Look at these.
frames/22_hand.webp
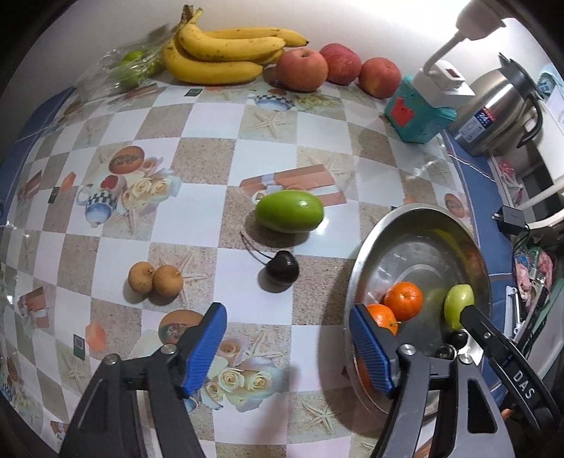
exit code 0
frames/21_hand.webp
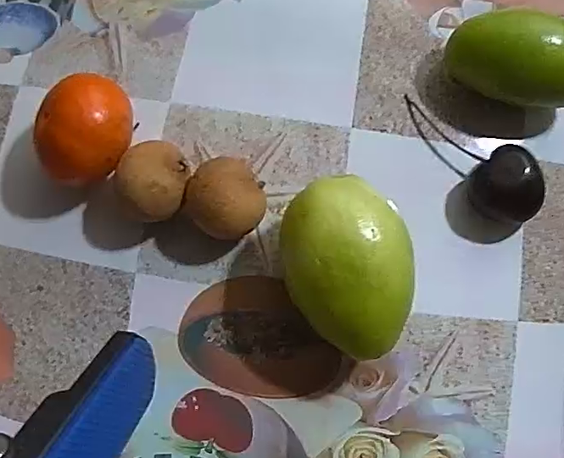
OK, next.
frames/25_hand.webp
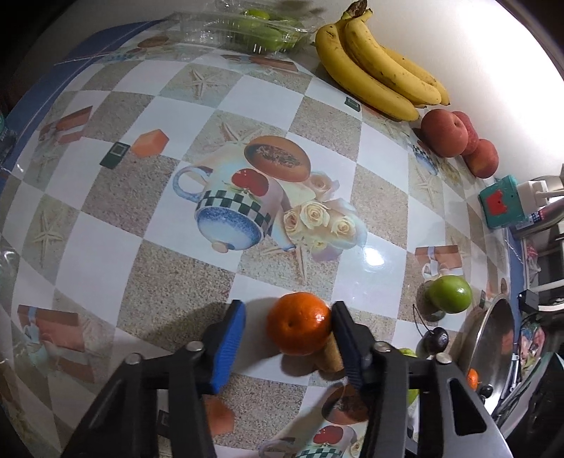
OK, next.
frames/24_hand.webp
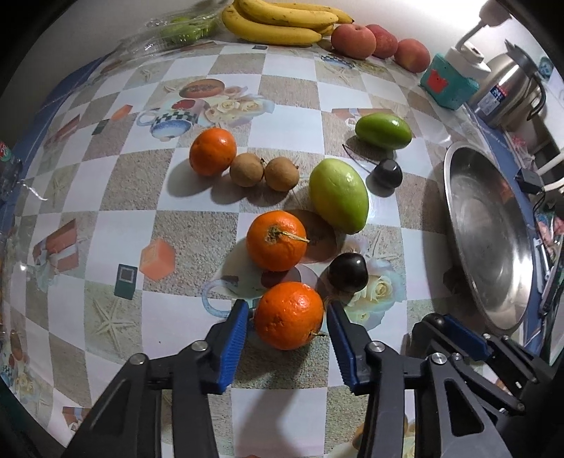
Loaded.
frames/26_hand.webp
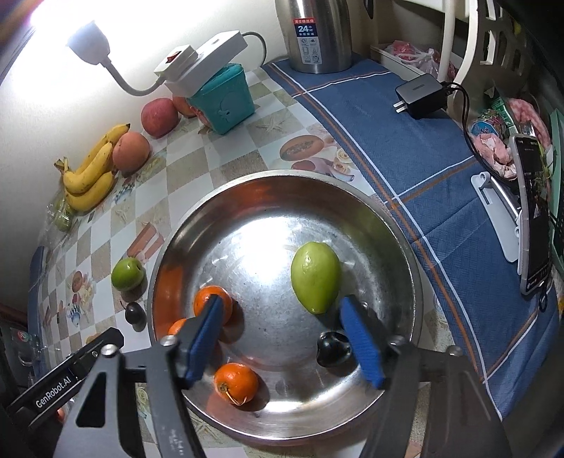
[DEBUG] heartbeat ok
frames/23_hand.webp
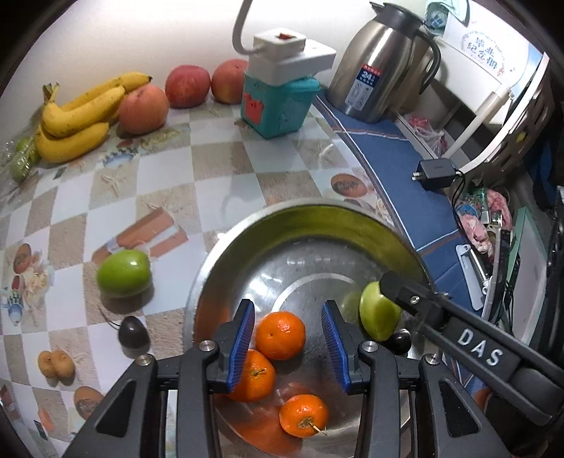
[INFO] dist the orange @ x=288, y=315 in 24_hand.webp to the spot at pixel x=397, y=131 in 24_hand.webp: 18.1 centimeters.
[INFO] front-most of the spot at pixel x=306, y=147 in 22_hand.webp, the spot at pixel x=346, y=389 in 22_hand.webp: The spot at pixel x=346, y=389 in 22_hand.webp.
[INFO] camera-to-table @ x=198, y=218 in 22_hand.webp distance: 18.3 centimeters.
